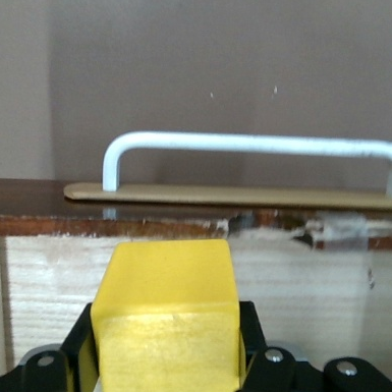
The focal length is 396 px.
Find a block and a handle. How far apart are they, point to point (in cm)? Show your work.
Block: at (165, 323), depth ≈ 13.0 cm
Handle: at (256, 145), depth ≈ 20.3 cm
Gap across the image ≈ 7.7 cm
Depth gap = 20.3 - 13.0 = 7.3 cm
Total distance = √(gap across the image² + depth gap²) = √(7.7² + 7.3²) = 10.6 cm
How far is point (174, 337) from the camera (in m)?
0.13
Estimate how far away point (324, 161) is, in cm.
35.6
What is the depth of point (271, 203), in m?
0.20
